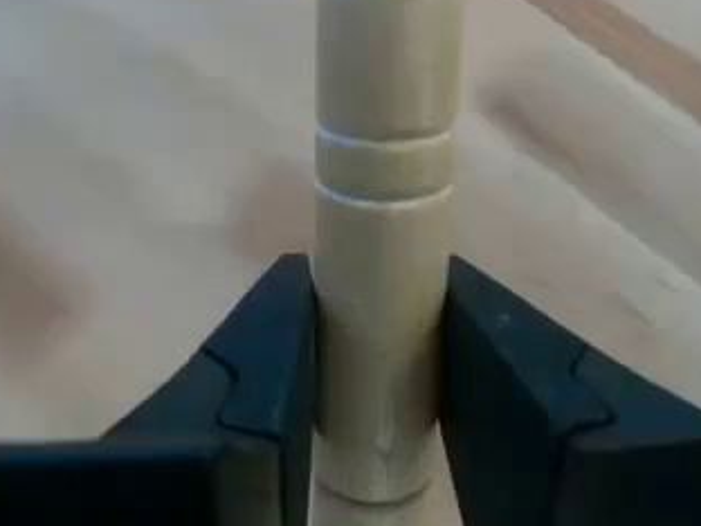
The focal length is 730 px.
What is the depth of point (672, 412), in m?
0.062
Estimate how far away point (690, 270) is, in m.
0.238
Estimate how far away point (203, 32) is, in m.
0.265
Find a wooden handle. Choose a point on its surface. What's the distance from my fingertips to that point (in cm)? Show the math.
Where the fingertips would meet: at (382, 281), depth ≈ 10.9 cm
Wooden handle: at (389, 7), depth ≈ 8.0 cm
Ahead = object depth - fingertip depth = 8.0 - 10.9 = -2.9 cm
Right of the fingertips ≈ -0.2 cm
Down from the fingertips ≈ -3.5 cm
Total distance = √(ahead² + right² + down²) = √((-2.9)² + (-0.2)² + (-3.5)²) = 4.5 cm
